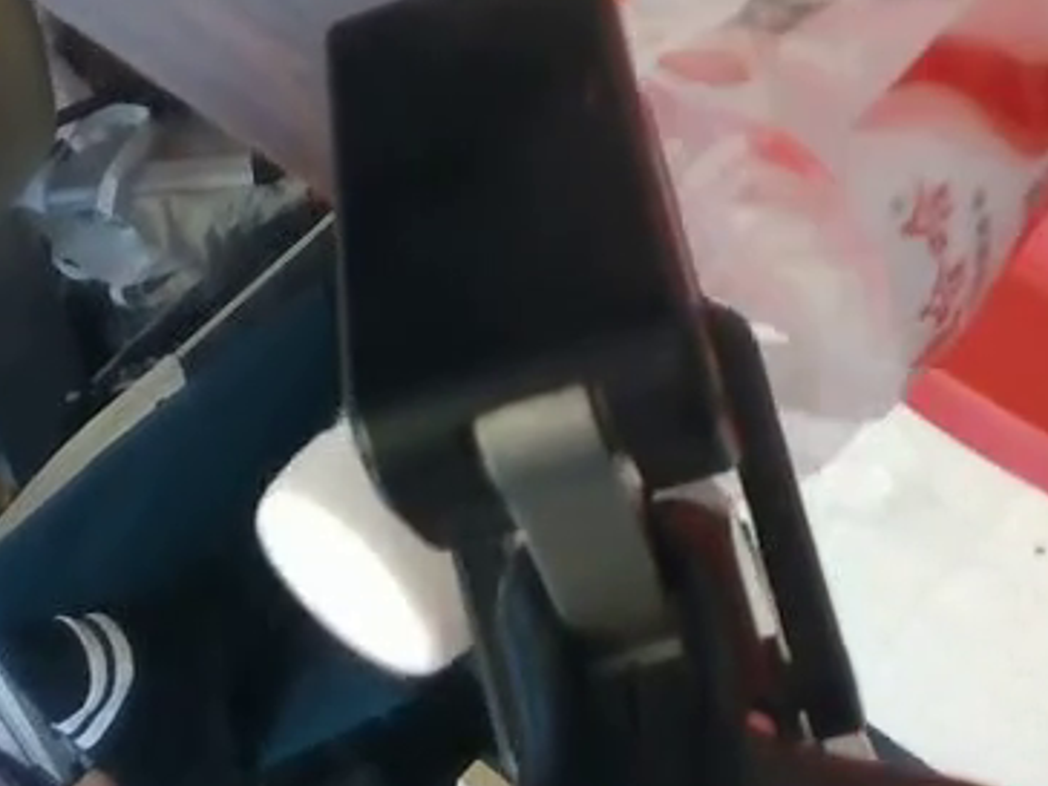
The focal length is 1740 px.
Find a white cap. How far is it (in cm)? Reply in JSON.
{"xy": [358, 565], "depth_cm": 22.0}
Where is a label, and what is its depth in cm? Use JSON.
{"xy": [954, 61], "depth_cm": 22.8}
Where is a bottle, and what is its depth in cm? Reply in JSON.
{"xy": [896, 15], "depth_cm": 22.5}
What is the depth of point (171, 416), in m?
2.066
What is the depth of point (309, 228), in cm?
232.4
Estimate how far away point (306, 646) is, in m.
2.101
